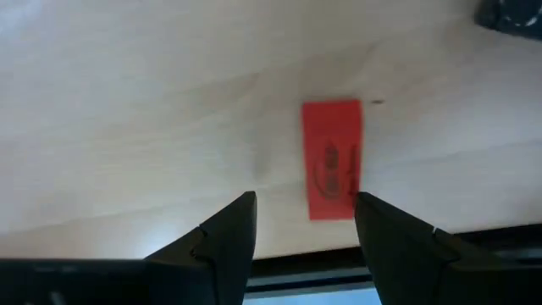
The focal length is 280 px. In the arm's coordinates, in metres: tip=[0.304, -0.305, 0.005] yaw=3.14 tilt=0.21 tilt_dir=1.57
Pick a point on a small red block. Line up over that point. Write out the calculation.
Small red block: pixel (333, 159)
Spot straight below the gripper: (297, 186)
Offset right in the image ~ 0.013 m
Offset up in the image ~ 0.016 m
Image right, in the arm's axes = (cos(yaw), sin(yaw)) = (cos(3.14), sin(3.14)) = (-1.000, 0.002)
Image up, in the arm's axes = (-sin(yaw), cos(yaw)) = (-0.002, -1.000)
Move = offset right * image right + offset up * image up = 0.013 * (-1.000, 0.002) + 0.016 * (-0.002, -1.000) = (-0.013, -0.016) m
New position = tip + move = (0.304, -0.305) + (-0.013, -0.016) = (0.291, -0.321) m
Length of the move = sqrt((-0.013)**2 + (-0.016)**2) = 0.021 m
Already lined up (within 0.02 m)? 0.021 >= 0.02, so no
